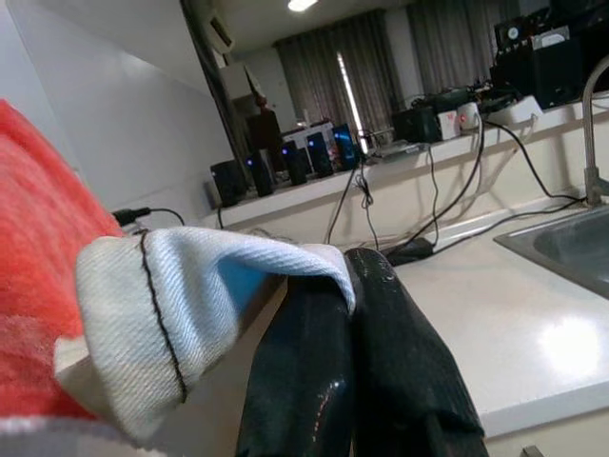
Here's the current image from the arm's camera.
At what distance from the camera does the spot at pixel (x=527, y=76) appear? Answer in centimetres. 90.3 centimetres
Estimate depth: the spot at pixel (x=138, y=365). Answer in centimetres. 6.8 centimetres
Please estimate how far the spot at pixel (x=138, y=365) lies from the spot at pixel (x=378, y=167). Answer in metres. 0.838 metres
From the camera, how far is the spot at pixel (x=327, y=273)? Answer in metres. 0.071 metres
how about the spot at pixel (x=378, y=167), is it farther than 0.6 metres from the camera Yes
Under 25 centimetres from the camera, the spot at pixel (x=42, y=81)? No
